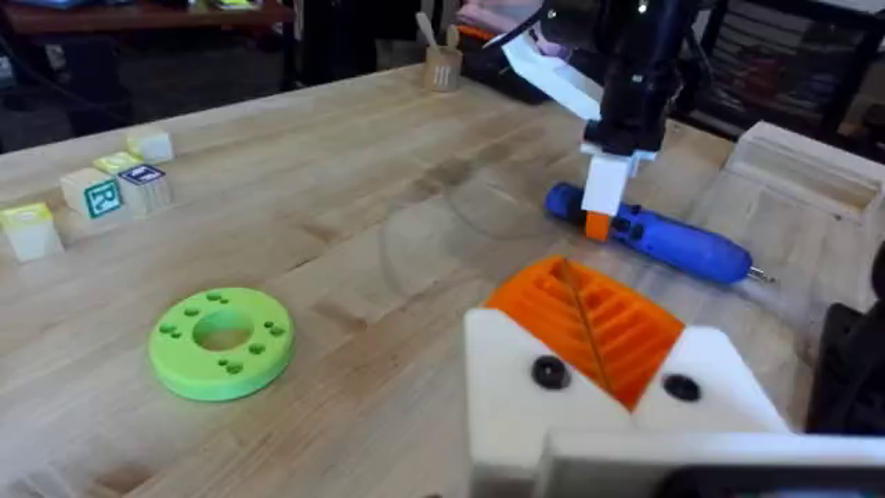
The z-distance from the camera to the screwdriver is four hundred ninety-seven millimetres.
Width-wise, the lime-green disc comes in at ninety millimetres.
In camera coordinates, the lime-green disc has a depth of three hundred fifty-nine millimetres.
